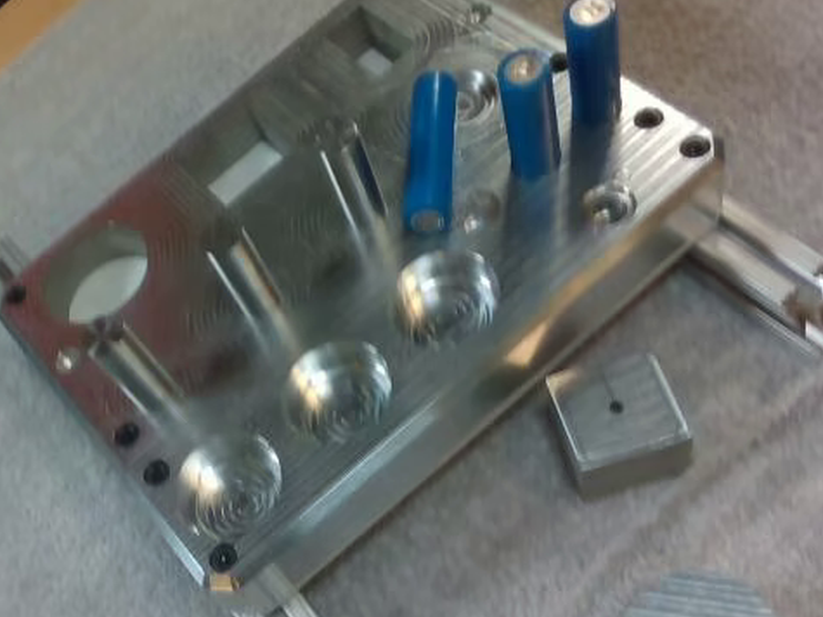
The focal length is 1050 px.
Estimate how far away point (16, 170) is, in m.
0.575
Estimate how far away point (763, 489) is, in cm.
37.7
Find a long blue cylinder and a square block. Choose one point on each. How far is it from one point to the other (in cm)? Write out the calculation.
Long blue cylinder: pixel (428, 189), depth ~ 38.9 cm
Square block: pixel (621, 418), depth ~ 37.5 cm
Gap in the image plane ~ 10.7 cm
Depth gap = 38.9 - 37.5 = 1.4 cm
Distance = sqrt(gap in the image plane**2 + depth gap**2) = sqrt(10.7**2 + 1.4**2) = 10.8 cm
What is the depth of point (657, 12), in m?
0.487
